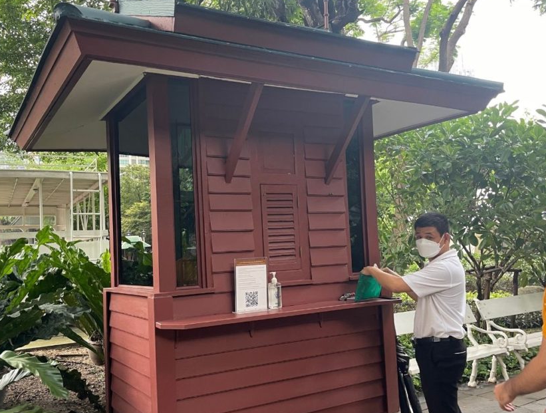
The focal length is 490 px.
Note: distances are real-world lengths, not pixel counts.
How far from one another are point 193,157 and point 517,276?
6.90 meters

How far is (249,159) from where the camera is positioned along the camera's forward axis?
11.2 ft

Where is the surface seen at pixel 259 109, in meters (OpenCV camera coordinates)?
(-0.10, -0.69, 3.50)

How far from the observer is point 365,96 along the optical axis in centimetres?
350

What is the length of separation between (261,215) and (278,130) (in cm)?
64

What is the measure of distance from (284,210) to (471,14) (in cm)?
1004

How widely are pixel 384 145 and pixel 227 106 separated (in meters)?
4.29

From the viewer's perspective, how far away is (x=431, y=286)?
10.7 feet

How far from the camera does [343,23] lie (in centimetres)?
877

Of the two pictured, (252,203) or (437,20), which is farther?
(437,20)

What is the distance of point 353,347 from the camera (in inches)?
145

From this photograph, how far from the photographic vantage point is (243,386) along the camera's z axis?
10.4 ft

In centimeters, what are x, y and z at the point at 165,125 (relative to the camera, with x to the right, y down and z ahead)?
(-67, -51, 304)

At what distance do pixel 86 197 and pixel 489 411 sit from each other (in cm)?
1301

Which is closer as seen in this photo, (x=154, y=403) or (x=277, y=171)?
(x=154, y=403)

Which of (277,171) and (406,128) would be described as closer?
(277,171)

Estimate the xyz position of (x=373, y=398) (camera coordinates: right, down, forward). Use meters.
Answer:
(0.77, 1.47, 3.77)

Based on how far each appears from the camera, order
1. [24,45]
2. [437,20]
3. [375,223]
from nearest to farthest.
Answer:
[375,223]
[24,45]
[437,20]

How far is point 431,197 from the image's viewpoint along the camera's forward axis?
6.64m

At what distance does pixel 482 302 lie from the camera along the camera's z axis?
6.39 m

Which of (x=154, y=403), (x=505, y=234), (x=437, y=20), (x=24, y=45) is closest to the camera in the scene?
(x=154, y=403)

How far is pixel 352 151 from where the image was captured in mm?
4061

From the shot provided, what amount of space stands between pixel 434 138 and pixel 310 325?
4006 millimetres
